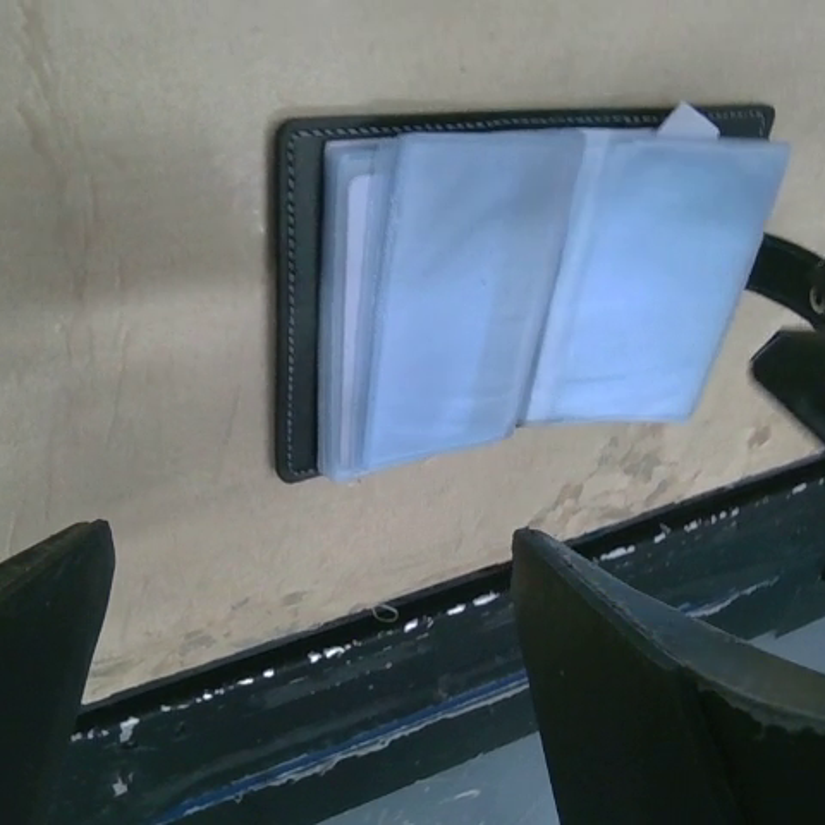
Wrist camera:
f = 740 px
How far forward of the tool tip is the card holder at 784,265, along the tool axis? Round it. roughly 13 cm
Does the card holder at 784,265 lie left or right of the jaws? right
